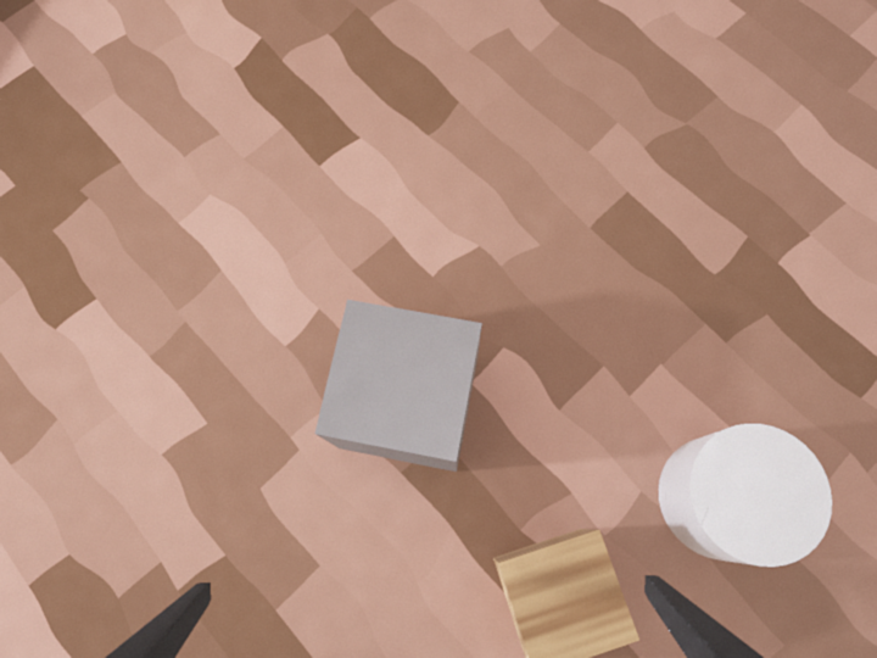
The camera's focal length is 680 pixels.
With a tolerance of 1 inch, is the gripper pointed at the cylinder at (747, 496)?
No
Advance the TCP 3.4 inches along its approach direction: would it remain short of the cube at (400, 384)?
No
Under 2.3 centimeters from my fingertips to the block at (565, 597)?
No
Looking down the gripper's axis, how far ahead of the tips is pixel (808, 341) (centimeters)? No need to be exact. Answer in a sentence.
The approach depth from the fingertips to pixel (808, 341) is about 8 centimeters.
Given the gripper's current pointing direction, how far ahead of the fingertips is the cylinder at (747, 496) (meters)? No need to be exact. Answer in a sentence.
Counting only the direction the gripper points, the cylinder at (747, 496) is ahead of the jaw tips by 0.03 meters.
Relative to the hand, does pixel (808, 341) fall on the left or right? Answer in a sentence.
The side of the gripper that pixel (808, 341) is on is the right.
